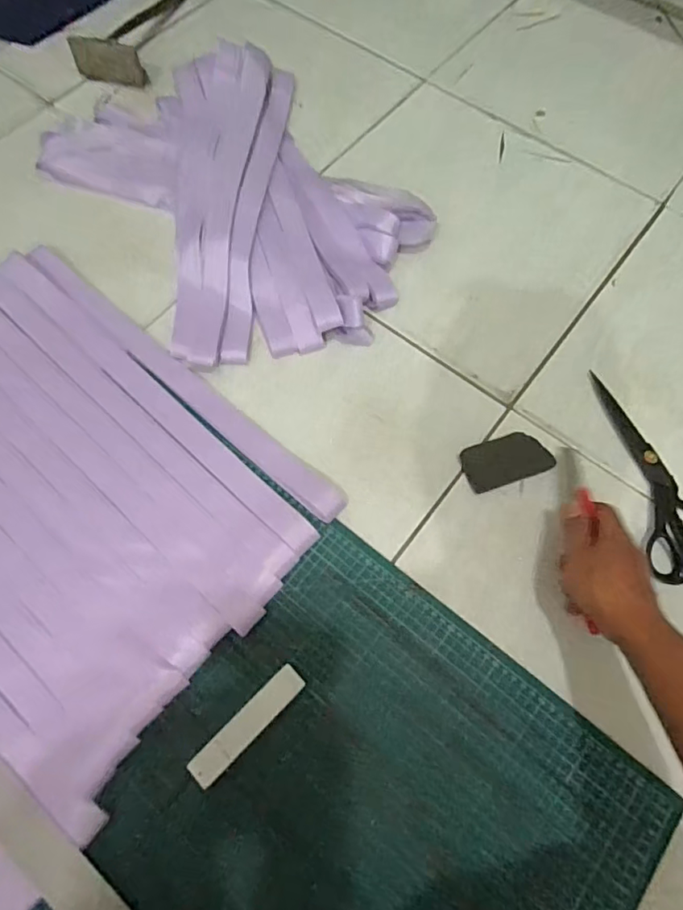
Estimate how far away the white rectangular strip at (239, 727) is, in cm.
45.9
